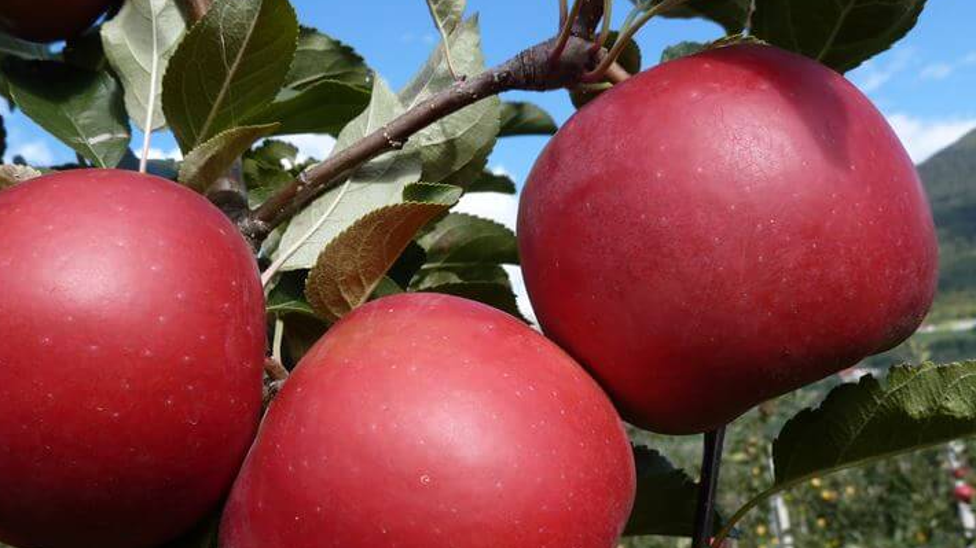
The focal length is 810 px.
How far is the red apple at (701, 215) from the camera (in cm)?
15.5
